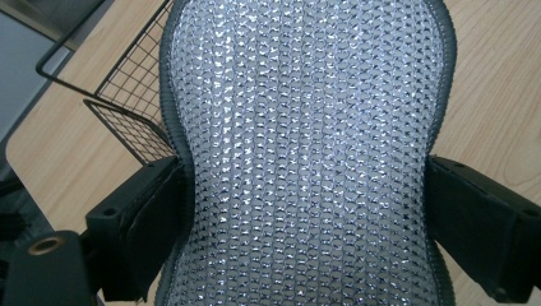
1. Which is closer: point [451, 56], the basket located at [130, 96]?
point [451, 56]
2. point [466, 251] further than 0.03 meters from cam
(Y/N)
Y
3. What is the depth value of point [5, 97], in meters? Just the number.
1.095
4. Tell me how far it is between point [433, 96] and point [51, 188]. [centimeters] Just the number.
40.3
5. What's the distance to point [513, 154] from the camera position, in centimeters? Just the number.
19.9
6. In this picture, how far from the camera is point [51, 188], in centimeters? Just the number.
33.0
